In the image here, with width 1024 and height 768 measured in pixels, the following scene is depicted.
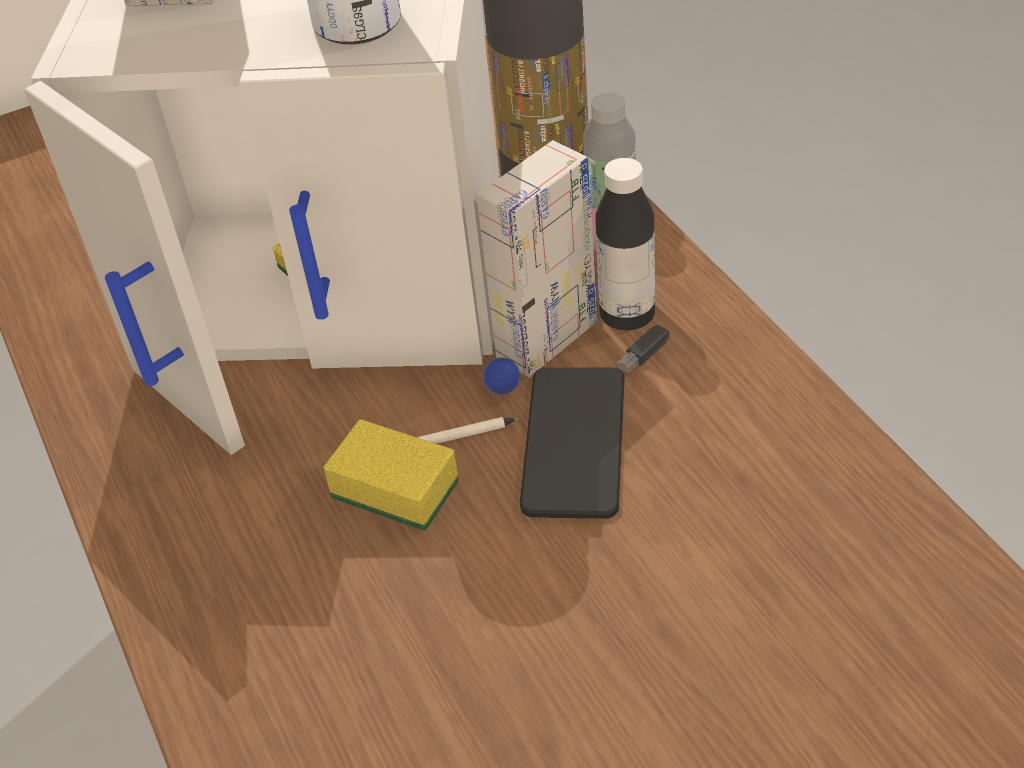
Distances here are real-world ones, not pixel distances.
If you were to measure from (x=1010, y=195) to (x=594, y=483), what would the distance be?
6.109 feet

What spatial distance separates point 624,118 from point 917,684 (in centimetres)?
56.5

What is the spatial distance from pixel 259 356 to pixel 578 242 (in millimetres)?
298

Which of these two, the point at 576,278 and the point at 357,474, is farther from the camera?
the point at 576,278

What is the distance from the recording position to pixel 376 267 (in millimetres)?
1108

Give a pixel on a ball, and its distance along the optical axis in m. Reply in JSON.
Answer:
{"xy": [501, 376], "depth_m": 1.136}

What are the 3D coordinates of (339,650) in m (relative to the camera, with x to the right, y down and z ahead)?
(-0.123, 0.190, 0.993)

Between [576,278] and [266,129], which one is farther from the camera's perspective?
[576,278]

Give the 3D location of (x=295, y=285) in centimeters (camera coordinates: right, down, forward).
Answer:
(-17.5, -8.0, 112.6)

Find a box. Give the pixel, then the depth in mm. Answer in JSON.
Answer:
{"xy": [539, 255], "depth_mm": 1096}

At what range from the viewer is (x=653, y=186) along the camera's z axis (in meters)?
2.757

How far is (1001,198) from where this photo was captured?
2.647 metres

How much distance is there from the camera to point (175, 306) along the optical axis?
102.4 cm

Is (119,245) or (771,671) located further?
(119,245)

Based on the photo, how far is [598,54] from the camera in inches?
122.18

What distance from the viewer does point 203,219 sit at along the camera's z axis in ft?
4.377

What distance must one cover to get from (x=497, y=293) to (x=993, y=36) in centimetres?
228.3

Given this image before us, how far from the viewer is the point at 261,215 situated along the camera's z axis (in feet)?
4.368

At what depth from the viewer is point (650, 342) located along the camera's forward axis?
1.170m
